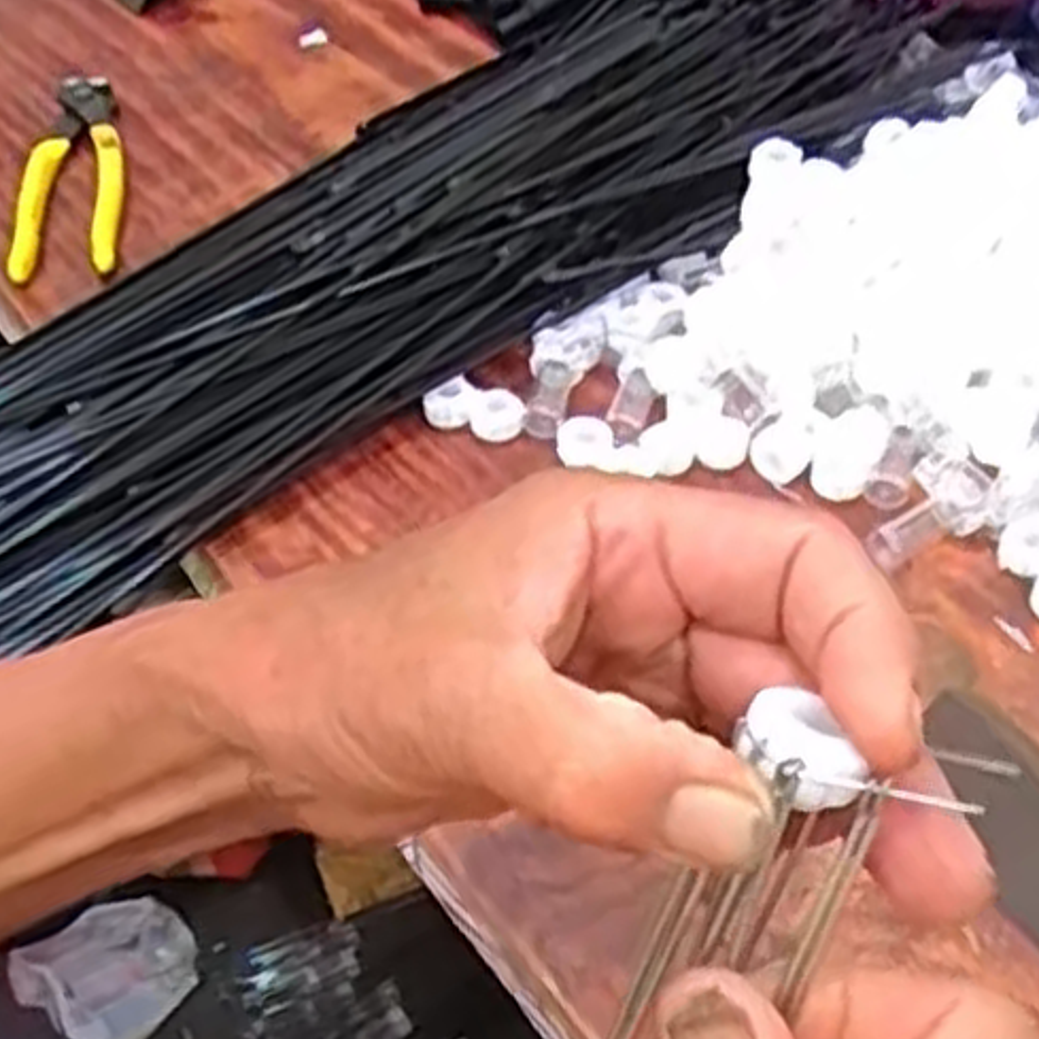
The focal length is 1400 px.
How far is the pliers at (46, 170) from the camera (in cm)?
69.6
